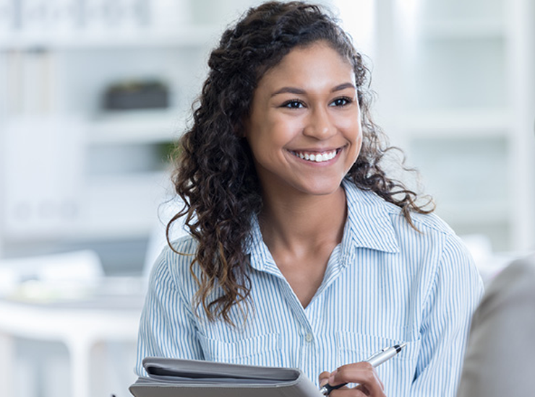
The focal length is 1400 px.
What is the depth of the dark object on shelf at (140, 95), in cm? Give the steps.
Edge pixels: (102, 96), (169, 93)
Real span ≈ 34.6 cm
Span in the image = √((169 - 102)² + (96 - 93)²) = 67 px
Depth = focal length × real span / span in the image = 1400 × 34.6 / 67 = 723.0 cm
